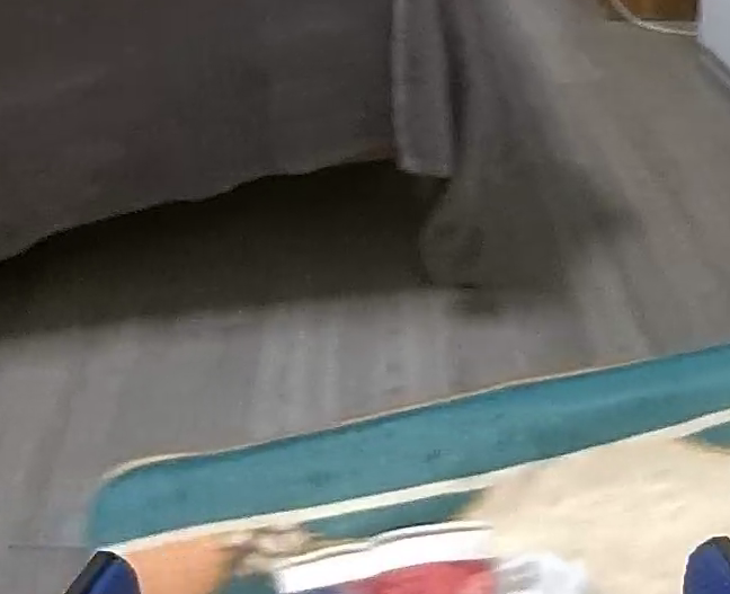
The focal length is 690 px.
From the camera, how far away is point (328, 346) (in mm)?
774

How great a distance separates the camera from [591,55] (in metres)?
1.328

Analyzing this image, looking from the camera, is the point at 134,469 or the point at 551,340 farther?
the point at 551,340

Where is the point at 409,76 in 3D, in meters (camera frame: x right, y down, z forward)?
(0.042, -0.224, 0.679)

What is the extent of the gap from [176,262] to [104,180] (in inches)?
7.09

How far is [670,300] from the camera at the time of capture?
2.442 feet

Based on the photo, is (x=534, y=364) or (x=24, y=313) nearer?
(x=534, y=364)

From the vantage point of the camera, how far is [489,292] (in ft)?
2.623

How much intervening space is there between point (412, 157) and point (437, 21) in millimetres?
144

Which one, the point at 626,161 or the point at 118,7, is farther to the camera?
the point at 626,161

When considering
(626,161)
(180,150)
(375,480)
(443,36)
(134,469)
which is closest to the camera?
(375,480)

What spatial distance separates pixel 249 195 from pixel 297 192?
0.078m

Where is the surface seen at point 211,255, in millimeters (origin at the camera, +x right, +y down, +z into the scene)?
(-213, -60, 949)

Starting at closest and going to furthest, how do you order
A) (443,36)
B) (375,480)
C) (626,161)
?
1. (375,480)
2. (443,36)
3. (626,161)

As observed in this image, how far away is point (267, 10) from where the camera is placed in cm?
68.3

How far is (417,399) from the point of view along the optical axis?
69.3cm

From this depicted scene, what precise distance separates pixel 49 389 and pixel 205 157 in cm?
34.4

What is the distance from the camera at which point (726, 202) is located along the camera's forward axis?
2.872 ft

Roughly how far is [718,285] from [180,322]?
25.94 inches

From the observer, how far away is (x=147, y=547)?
12.93 inches

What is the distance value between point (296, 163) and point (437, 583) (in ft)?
1.906

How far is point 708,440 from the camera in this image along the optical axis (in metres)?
0.323

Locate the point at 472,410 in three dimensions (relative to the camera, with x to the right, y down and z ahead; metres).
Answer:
(0.057, 0.060, 0.360)
